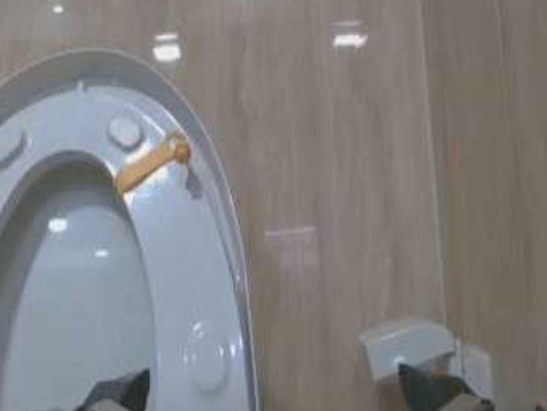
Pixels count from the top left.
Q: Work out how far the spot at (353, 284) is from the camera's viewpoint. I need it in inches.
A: 32 in
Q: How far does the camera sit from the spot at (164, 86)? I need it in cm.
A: 58 cm
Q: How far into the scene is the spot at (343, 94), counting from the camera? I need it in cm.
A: 85 cm
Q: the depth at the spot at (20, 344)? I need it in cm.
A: 53 cm
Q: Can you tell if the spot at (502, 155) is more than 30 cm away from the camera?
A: yes
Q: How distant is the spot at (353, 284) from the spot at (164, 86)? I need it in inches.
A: 15 in
